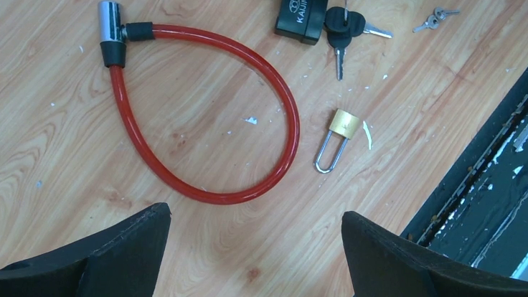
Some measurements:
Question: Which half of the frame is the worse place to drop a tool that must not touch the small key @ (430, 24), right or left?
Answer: right

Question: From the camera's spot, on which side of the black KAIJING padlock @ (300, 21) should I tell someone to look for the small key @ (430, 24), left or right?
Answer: right

